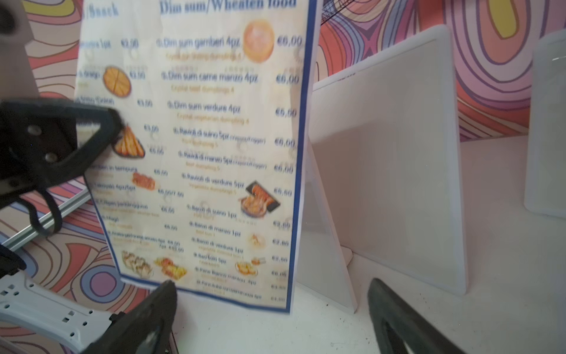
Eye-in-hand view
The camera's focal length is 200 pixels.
side shift to align with the small DIM SUM INN menu (mm; positive means right): -55
the small DIM SUM INN menu depth along approach from fingertips (mm): 97
the small DIM SUM INN menu vert. offset from the tool axis, wrist cam (mm; use signs: + is up): +89
